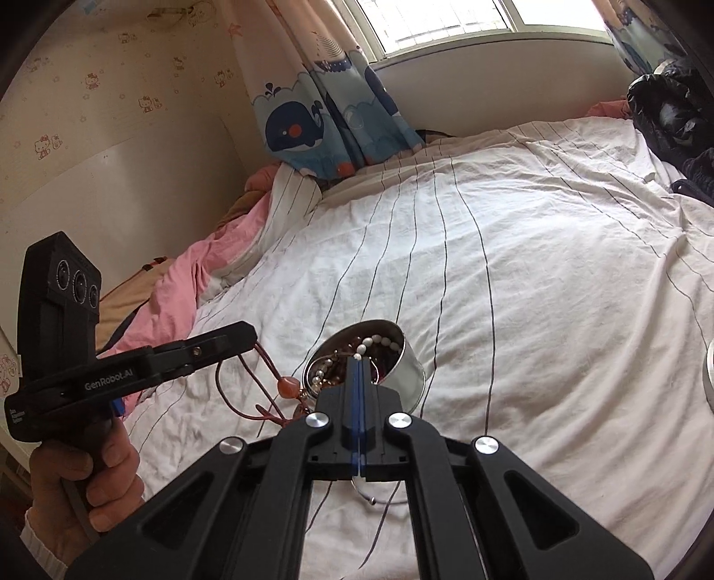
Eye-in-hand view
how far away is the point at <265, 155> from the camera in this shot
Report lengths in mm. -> 1127 millimeters
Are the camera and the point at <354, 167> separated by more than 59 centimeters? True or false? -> True
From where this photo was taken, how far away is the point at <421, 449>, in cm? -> 6.3 centimeters
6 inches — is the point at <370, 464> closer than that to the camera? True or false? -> True
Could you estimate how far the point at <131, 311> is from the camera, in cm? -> 49.5 centimeters
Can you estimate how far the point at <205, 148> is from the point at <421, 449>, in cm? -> 139.4 centimeters
